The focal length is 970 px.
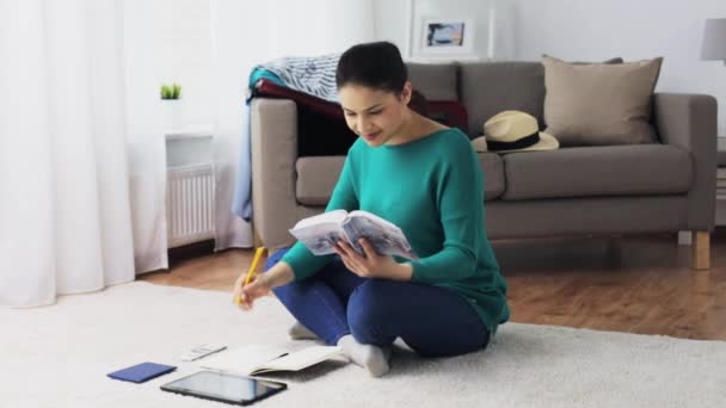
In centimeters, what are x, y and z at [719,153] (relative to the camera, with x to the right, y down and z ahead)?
(143, -20, 388)

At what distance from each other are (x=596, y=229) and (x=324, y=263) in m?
1.43

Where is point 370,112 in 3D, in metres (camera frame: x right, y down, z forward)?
(0.02, -0.18, 1.93)

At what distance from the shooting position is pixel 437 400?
184cm

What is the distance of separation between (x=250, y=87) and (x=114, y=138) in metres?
0.56

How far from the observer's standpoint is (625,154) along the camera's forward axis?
10.9ft

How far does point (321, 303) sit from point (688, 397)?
2.63 ft

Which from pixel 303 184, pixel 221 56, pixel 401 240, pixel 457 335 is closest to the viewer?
pixel 401 240

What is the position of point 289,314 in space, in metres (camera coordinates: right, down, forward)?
(-0.20, 0.30, 2.66)

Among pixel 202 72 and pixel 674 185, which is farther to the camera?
pixel 202 72

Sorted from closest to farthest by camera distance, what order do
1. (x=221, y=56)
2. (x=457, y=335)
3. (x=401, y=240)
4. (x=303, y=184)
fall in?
(x=401, y=240), (x=457, y=335), (x=303, y=184), (x=221, y=56)

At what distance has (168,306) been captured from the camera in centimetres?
283

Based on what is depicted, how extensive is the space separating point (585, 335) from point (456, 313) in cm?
47

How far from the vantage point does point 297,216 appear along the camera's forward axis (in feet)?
10.9

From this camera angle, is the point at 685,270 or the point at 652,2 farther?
the point at 652,2

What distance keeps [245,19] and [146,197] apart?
102cm

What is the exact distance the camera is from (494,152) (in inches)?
133

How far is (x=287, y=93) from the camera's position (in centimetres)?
337

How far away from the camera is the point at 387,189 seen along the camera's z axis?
82.7 inches

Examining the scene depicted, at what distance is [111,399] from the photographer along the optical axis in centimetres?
190

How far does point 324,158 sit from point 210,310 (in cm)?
76

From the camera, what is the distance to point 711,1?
14.2ft

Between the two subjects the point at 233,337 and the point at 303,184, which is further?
the point at 303,184
